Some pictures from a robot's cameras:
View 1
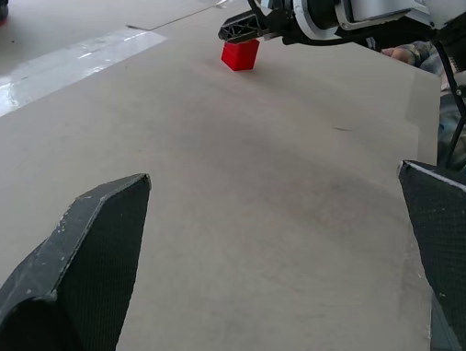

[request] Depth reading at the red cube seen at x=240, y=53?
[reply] 42.2 cm.
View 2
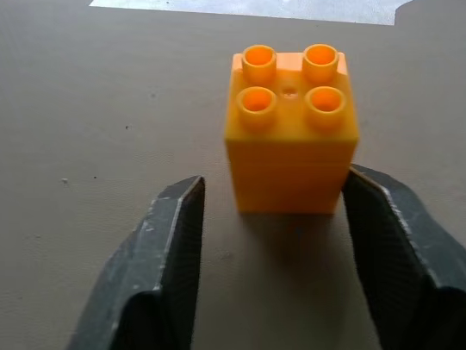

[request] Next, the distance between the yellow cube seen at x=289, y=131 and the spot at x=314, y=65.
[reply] 1.9 cm.
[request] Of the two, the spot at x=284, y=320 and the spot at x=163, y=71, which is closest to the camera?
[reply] The spot at x=284, y=320.
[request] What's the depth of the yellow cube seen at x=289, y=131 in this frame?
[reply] 8.3 cm.
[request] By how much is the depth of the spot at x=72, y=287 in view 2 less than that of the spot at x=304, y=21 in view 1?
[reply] 21.3 cm.
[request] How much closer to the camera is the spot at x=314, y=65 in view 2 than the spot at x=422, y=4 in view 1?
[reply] 18.1 cm.
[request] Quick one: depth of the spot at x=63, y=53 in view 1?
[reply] 38.2 cm.
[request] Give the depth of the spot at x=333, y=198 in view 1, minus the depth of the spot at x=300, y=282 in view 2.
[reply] 20.7 cm.
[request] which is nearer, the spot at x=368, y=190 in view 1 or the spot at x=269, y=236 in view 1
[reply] The spot at x=269, y=236 in view 1.
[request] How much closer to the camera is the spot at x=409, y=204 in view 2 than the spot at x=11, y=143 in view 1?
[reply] 20.1 cm.
